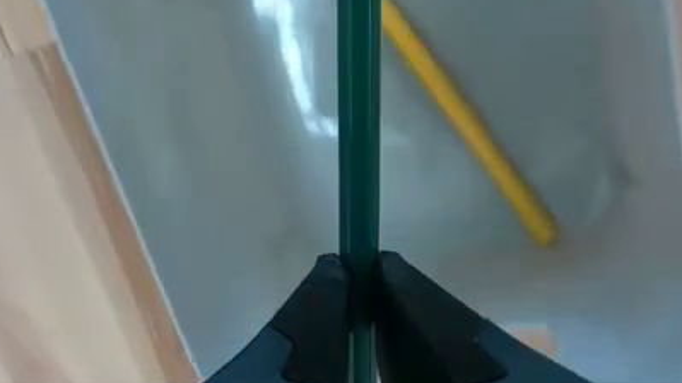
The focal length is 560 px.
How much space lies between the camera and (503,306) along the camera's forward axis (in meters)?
0.21

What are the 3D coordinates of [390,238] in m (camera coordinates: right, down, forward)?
(0.019, 0.018, 0.219)

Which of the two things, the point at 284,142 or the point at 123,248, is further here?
the point at 123,248

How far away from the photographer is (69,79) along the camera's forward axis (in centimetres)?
22.5

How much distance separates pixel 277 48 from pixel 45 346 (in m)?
0.21

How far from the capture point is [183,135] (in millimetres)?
224

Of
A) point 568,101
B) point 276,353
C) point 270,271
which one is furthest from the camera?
point 270,271

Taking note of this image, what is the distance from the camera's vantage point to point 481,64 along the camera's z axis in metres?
0.19

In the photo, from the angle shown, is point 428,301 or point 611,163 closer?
point 428,301

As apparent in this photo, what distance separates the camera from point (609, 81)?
184 mm

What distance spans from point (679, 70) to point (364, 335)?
0.14 metres

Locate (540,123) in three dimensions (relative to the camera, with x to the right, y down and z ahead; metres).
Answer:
(0.068, -0.023, 0.193)

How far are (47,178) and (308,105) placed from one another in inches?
5.17

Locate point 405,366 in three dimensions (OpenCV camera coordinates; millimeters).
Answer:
(9, 24, 78)

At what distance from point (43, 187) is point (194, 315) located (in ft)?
0.30

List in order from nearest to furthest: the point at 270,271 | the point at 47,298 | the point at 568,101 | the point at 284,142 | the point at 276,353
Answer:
the point at 276,353 < the point at 568,101 < the point at 284,142 < the point at 270,271 < the point at 47,298

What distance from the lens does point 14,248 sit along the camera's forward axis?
0.26m

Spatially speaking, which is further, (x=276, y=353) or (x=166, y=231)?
(x=166, y=231)

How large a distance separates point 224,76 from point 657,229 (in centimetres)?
16.4

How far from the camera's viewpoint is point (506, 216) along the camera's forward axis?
0.679 feet

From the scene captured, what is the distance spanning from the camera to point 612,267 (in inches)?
7.92

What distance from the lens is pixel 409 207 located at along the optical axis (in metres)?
0.21

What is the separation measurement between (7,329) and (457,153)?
25.0 cm
